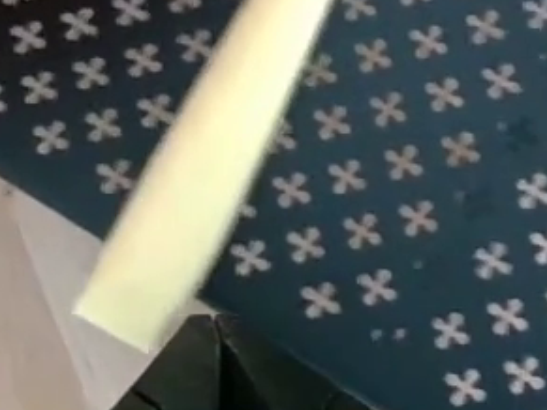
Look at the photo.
Which is farther out, the surface at (x=271, y=365) or the surface at (x=311, y=81)?
Answer: The surface at (x=311, y=81)
What's the range from the camera to the surface at (x=401, y=245)? A rough figure will do. Say it as you would aloud.
Answer: Twelve centimetres
need distance the surface at (x=271, y=365) to the surface at (x=134, y=89)
A rough figure will do. Say it as you would aloud.
Answer: Seven centimetres
Looking at this photo, what's the depth of the surface at (x=275, y=89)? A rough figure will do. Say it as you would aloud.
Answer: Twelve centimetres
Depth reading at the surface at (x=6, y=51)? A rough figure will do. Say it as you would aloud.
Answer: Twelve centimetres
What depth does the camera see the surface at (x=12, y=44) at? A rough figure will do. Say it as you would aloud.
Answer: Twelve centimetres
What's the distance to the surface at (x=134, y=89) from the camera position? A rough figure will do. Say it as you would aloud.
Answer: Twelve centimetres
